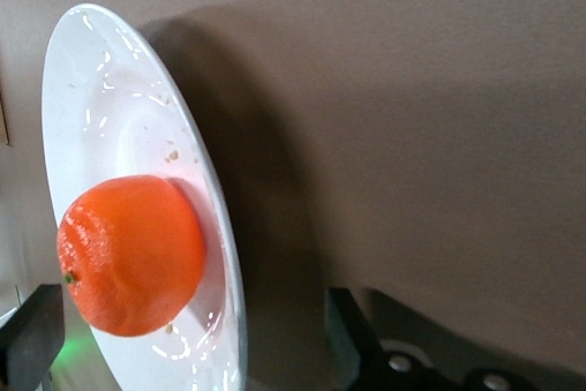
[request] Please work out how wide the orange at (x=129, y=255) is.
[reply] 6.3 cm, roughly.
[request] i need the depth for the orange at (x=129, y=255)
[reply] Somewhere near 18.5 cm.
